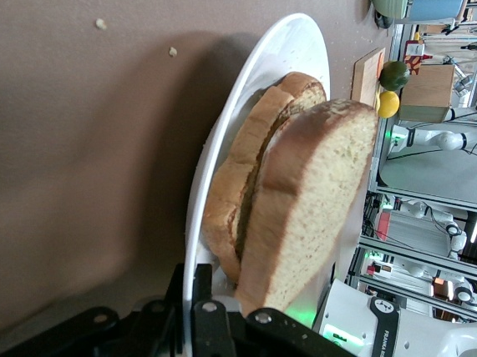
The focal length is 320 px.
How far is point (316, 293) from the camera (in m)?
0.630
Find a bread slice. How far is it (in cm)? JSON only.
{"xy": [227, 210], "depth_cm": 14.4}
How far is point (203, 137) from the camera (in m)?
0.179
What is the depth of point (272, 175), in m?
0.142
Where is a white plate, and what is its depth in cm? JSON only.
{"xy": [291, 46], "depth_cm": 18.5}
